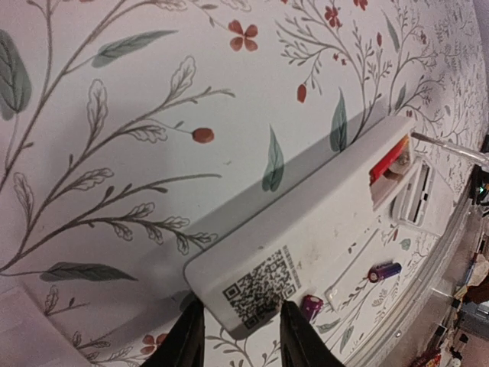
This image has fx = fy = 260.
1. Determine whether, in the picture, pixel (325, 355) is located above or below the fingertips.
below
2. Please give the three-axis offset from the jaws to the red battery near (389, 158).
7.2 cm right, 4.7 cm up and 4.6 cm forward
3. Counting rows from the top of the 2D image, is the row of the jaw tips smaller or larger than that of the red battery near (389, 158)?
larger
